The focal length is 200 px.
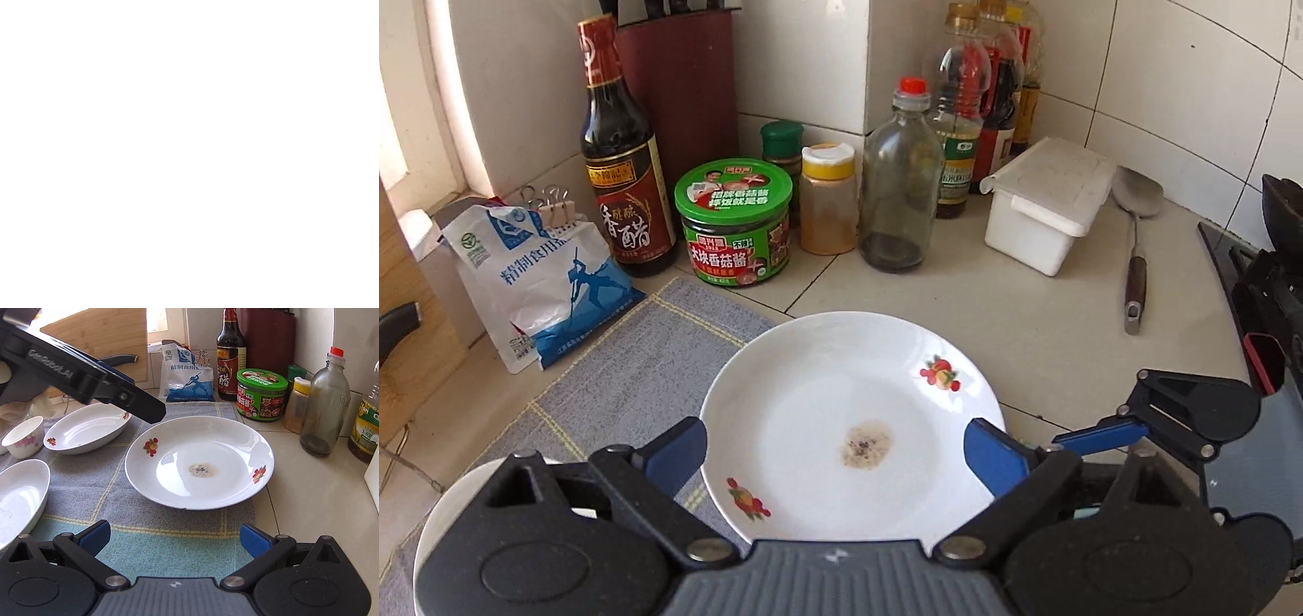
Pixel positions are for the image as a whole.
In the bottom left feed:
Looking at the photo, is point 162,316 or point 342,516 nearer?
point 342,516

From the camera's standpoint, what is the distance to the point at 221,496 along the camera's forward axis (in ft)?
0.694

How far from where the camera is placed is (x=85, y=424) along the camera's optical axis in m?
0.384

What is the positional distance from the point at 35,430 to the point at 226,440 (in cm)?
35.0

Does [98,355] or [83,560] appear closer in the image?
[83,560]

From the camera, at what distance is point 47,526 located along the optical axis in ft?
0.629

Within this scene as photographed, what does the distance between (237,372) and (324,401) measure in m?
0.184

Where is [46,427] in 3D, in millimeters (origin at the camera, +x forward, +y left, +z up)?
(415, 365, 96)

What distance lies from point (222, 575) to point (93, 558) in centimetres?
12.4

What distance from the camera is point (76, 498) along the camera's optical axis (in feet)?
0.751

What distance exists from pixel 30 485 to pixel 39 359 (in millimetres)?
259

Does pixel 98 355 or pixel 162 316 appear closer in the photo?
pixel 98 355

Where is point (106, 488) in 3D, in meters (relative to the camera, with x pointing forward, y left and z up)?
(0.241, 0.106, -0.033)

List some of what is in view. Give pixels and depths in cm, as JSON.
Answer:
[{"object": "plate", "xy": [198, 464], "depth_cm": 26.3}]

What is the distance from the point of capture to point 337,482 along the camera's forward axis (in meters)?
0.230

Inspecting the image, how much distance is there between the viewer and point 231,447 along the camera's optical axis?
27.8 cm

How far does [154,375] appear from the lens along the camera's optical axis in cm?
52.4

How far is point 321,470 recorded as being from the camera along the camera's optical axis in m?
0.250
